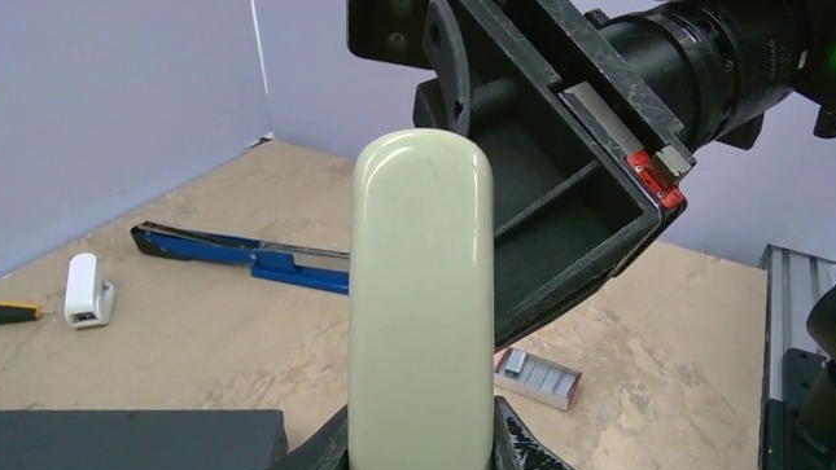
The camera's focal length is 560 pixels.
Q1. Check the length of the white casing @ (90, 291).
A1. Around 6.5 centimetres.

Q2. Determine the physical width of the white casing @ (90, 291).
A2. Around 4.2 centimetres.

